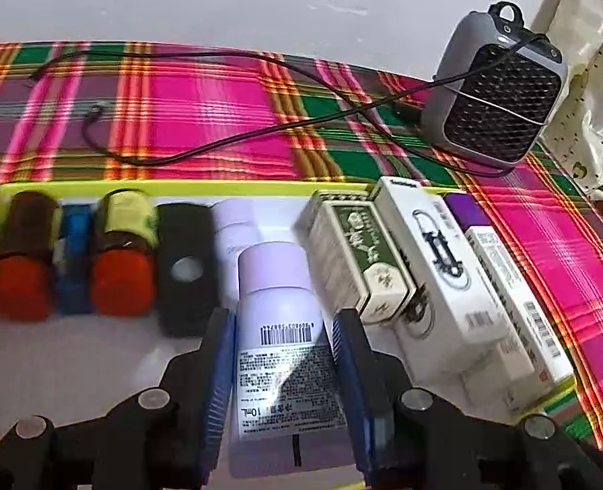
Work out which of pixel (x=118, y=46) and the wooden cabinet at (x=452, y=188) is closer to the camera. wooden cabinet not found
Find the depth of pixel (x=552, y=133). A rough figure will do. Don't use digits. seven hundred forty-seven millimetres
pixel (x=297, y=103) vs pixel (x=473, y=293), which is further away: pixel (x=297, y=103)
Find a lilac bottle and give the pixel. (x=273, y=278)
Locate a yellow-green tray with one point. (x=155, y=188)
